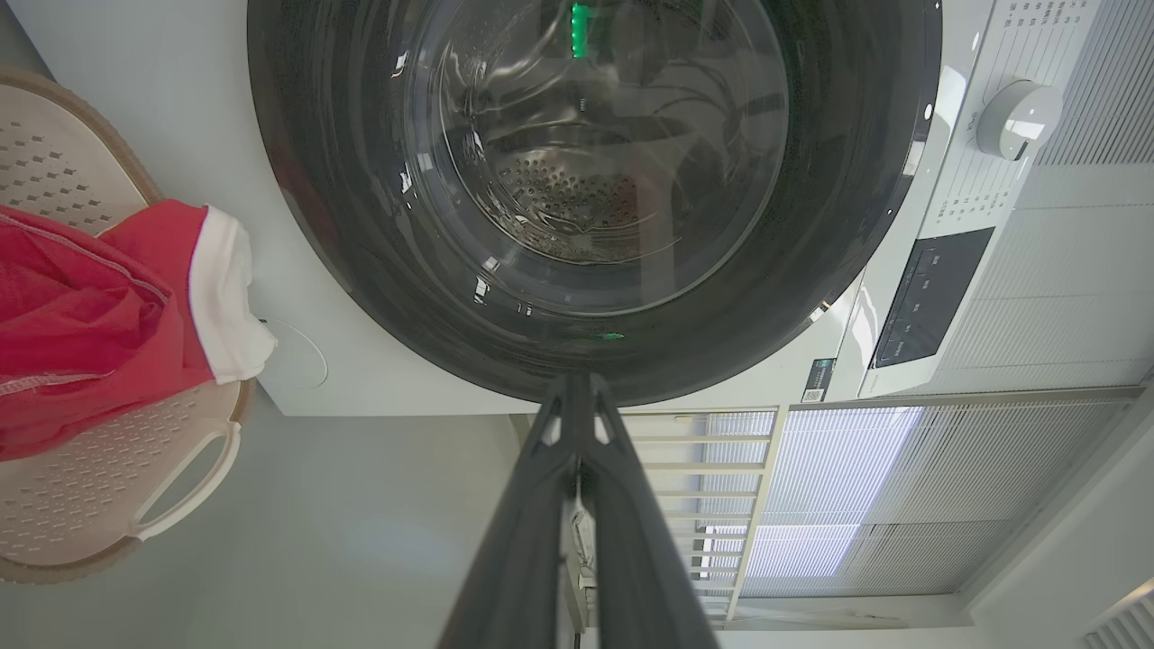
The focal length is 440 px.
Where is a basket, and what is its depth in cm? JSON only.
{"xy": [109, 442], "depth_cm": 31.7}
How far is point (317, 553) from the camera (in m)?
0.60
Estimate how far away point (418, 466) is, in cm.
90.4
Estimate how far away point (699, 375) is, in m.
0.39
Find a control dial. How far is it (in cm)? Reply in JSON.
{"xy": [1010, 118], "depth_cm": 29.3}
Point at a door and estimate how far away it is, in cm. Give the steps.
Location: (361, 269)
Opposite edges: (292, 202), (901, 202)
Size in the image = 901 - 292 = 609 px
Physical size ~ 43.8 cm
Depth = focal length * physical size / size in the image = 440 * 43.8 / 609 = 31.6 cm
